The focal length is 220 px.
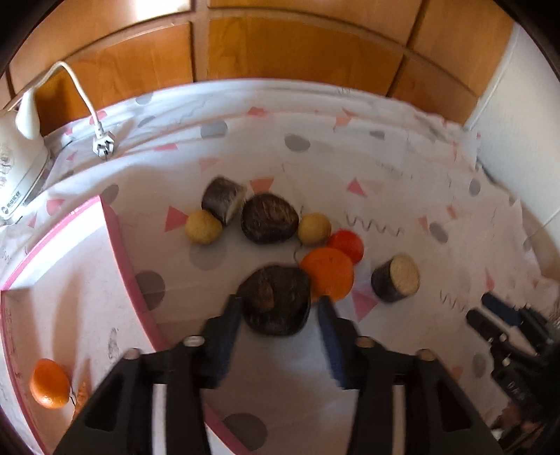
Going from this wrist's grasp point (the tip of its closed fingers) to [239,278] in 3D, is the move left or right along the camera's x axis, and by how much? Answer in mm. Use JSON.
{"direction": "left", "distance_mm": 28}

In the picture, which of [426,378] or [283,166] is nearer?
[426,378]

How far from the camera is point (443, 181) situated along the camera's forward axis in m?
0.249

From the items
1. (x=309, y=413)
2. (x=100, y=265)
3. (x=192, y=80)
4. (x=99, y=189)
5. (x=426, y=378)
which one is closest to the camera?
(x=426, y=378)

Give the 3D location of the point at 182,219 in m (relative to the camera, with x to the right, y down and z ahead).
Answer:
(-0.081, -0.021, 0.168)

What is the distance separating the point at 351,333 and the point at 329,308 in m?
0.022

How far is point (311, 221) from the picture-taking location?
163mm

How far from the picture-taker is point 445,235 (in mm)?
209

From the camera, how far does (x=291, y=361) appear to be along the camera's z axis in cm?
12.9

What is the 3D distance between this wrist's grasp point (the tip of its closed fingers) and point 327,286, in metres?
0.032

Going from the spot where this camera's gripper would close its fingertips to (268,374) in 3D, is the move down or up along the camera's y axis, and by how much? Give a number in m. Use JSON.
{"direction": "down", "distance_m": 0.050}

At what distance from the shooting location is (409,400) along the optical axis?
0.161 ft

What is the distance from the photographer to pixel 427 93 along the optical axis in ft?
1.083

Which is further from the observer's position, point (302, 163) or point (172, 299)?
point (302, 163)

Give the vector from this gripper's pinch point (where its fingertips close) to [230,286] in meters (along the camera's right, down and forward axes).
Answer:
(-0.033, -0.004, 0.018)

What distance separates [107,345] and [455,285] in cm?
33.0

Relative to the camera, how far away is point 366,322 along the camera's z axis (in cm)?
14.9

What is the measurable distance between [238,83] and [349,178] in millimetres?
231

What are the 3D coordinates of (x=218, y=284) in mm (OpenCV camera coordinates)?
(-43, 29, 148)

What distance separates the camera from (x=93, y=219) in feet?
0.449

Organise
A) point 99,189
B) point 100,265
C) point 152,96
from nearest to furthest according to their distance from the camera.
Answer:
point 100,265, point 99,189, point 152,96

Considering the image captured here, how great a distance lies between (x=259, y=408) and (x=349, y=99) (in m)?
0.447

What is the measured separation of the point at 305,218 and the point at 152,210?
13.3 centimetres

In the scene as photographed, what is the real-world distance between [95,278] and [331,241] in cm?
19.4

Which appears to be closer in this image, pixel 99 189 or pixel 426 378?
pixel 426 378

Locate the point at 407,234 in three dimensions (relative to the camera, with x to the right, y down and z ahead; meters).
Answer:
(0.138, -0.010, 0.199)

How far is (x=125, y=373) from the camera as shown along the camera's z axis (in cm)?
5.1
